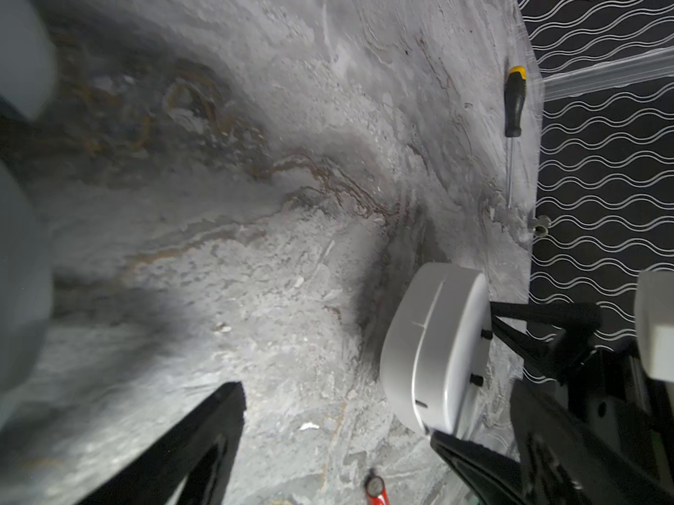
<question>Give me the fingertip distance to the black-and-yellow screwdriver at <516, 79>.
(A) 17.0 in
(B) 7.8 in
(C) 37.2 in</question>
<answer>(A)</answer>
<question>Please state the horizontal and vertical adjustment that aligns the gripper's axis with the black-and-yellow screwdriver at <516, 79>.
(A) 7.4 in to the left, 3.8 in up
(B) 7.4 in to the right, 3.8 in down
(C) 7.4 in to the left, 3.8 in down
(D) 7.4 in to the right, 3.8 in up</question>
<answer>(D)</answer>
